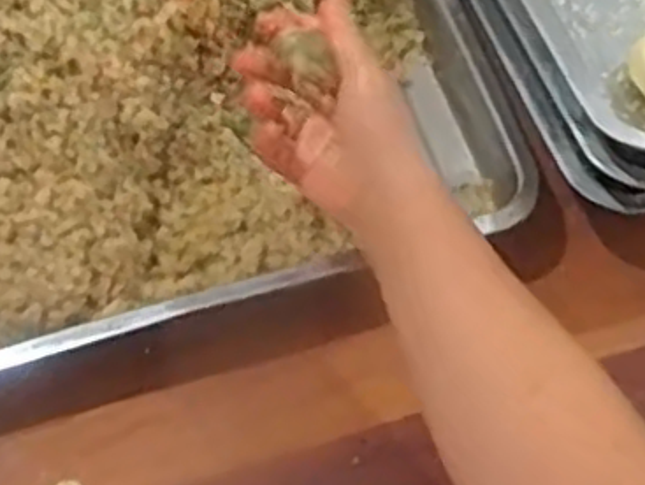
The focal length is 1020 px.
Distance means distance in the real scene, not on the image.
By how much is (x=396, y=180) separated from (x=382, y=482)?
168mm

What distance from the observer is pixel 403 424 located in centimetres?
57.9

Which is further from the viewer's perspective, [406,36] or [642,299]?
[406,36]

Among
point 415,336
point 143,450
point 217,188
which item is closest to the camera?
point 415,336

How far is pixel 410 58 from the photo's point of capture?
695mm

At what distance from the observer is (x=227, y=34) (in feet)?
2.070

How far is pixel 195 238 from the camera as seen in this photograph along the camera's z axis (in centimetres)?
61.9

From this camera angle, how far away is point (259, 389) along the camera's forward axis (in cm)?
58.1

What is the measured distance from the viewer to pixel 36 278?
57.2 cm

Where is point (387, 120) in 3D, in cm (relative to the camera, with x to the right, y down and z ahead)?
(3.3, -6.3, 52.1)

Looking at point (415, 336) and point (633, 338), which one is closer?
point (415, 336)

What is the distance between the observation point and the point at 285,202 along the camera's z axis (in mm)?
623

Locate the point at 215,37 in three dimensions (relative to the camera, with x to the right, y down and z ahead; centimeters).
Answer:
(-6.7, -12.8, 62.8)

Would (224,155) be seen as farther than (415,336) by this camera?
Yes

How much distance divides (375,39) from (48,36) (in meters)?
0.224

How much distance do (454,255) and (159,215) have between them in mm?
209

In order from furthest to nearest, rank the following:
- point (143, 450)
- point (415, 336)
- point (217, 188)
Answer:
point (217, 188) > point (143, 450) > point (415, 336)

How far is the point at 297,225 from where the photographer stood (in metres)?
0.612

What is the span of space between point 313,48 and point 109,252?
0.533 ft

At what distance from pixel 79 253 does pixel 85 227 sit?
1.6cm

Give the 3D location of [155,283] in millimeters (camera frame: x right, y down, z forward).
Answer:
(-97, 24, 592)

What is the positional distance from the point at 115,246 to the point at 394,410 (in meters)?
0.183

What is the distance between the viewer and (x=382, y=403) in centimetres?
58.2
